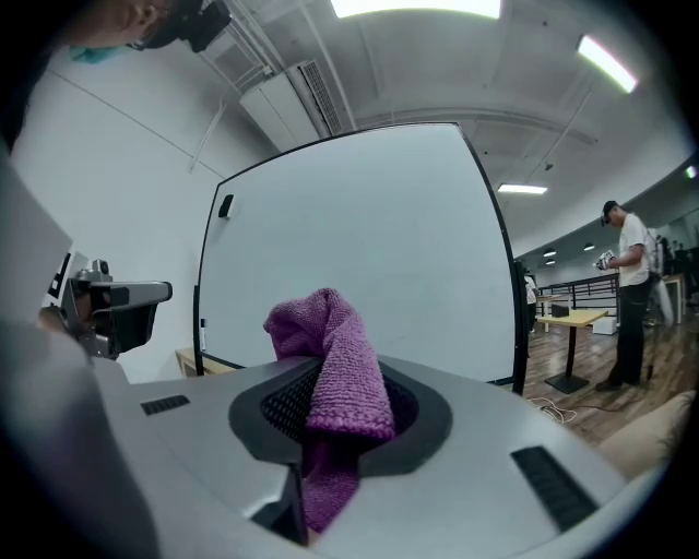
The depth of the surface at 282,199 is 21.9 in.
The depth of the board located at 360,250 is 17.6 in.
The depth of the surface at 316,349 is 4.1 in.
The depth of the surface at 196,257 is 36.8 in.
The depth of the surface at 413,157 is 17.7 in.
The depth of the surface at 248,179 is 25.2 in.
